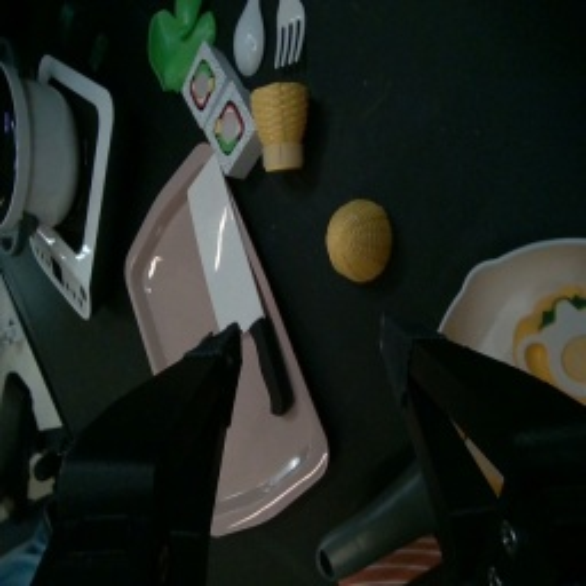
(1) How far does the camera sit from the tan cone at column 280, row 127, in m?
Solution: 0.243 m.
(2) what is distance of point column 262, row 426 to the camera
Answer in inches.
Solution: 10.8 in.
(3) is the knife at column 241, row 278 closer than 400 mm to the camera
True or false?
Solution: True.
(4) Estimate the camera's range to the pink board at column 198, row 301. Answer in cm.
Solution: 32.3 cm.
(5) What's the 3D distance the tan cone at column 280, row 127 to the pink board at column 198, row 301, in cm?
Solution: 14.2 cm.
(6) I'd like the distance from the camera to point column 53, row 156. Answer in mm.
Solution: 352 mm.
